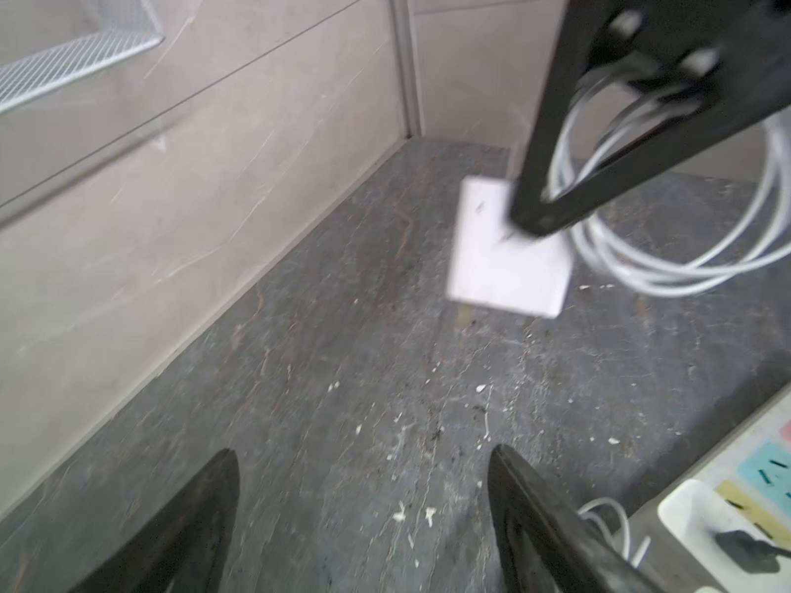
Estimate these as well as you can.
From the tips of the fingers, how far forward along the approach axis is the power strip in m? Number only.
0.062

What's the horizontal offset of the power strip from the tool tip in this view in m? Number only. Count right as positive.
0.239

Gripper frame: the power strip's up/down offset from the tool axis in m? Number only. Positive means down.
0.118

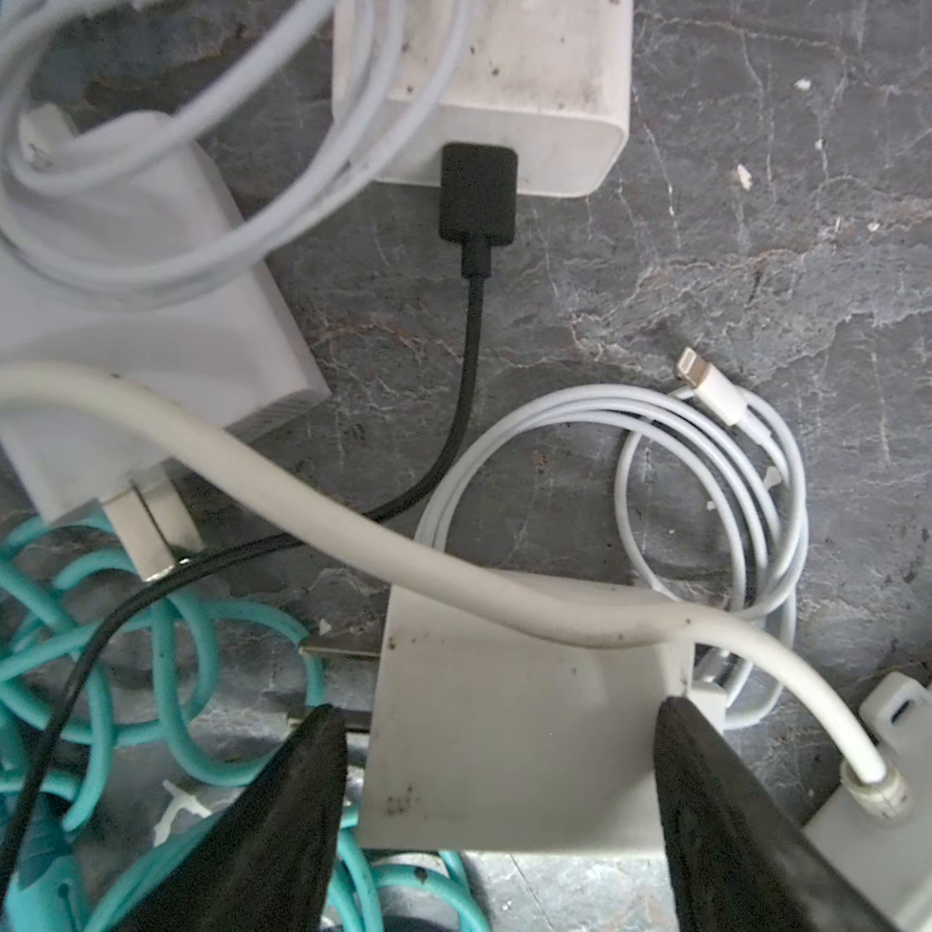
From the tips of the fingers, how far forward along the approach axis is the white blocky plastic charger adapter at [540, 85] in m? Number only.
0.048

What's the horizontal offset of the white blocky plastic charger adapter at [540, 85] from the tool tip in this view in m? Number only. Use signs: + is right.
0.007

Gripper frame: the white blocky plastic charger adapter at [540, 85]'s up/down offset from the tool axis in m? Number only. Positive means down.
-0.099

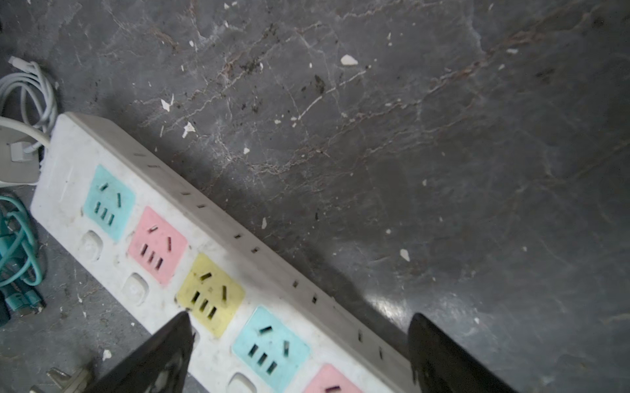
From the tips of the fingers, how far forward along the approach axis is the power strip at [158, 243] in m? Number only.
0.040

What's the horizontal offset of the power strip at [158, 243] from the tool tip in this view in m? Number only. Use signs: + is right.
-0.085

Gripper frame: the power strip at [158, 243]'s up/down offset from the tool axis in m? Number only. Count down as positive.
-0.008

